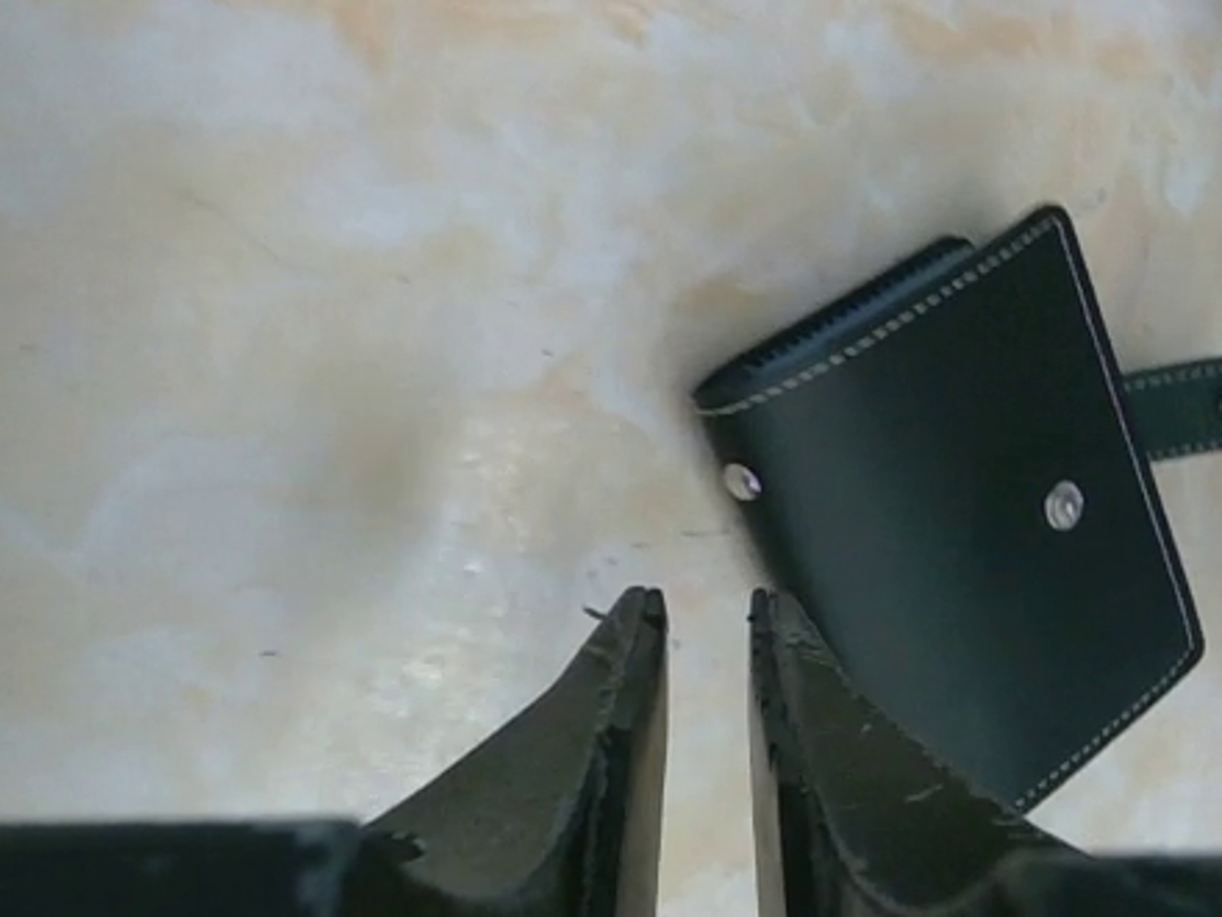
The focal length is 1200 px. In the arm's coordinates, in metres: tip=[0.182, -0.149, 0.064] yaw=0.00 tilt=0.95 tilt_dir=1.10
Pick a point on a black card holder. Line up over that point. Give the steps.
Black card holder: pixel (934, 432)
Spot straight below the gripper: (525, 562)
Error right in the image ≈ 0.066 m
Error up in the image ≈ 0.021 m
Image right, in the arm's axes = (cos(yaw), sin(yaw)) = (cos(0.00), sin(0.00)) = (1.000, 0.000)
Image up, in the arm's axes = (-sin(yaw), cos(yaw)) = (0.000, 1.000)
Move = error right × image right + error up × image up = 0.066 × (1.000, 0.000) + 0.021 × (0.000, 1.000) = (0.066, 0.021) m
Goal = tip + move = (0.182, -0.149) + (0.066, 0.021) = (0.248, -0.128) m
Distance to move = √(0.066² + 0.021²) = 0.069 m
Already lined up (within 0.02 m)? 0.069 ≥ 0.02, so no
